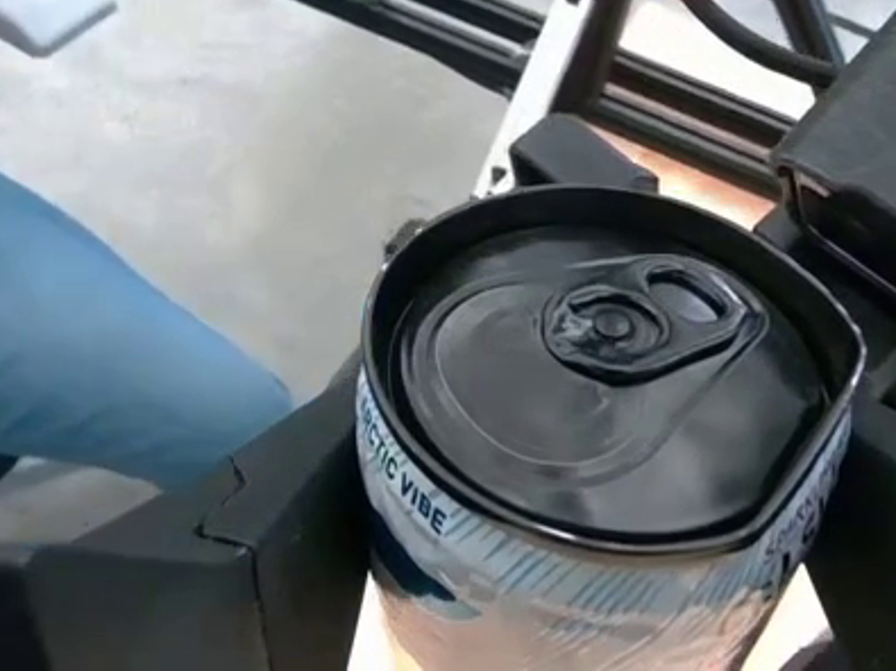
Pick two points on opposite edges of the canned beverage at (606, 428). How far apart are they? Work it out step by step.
True size ≈ 5.3 cm
Opposite edges: (357, 428), (847, 428)
Apparent size = 847 - 357 = 490 px
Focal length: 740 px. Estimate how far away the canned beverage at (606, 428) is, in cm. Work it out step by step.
Distance from the camera = focal length × true size / apparent size = 740 × 5.3 / 490 = 8.0 cm
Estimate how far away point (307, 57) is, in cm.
183.1
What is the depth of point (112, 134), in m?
1.576
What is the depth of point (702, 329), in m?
0.088
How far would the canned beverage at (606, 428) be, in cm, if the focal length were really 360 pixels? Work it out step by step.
Distance from the camera = focal length × true size / apparent size = 360 × 5.3 / 490 = 3.9 cm
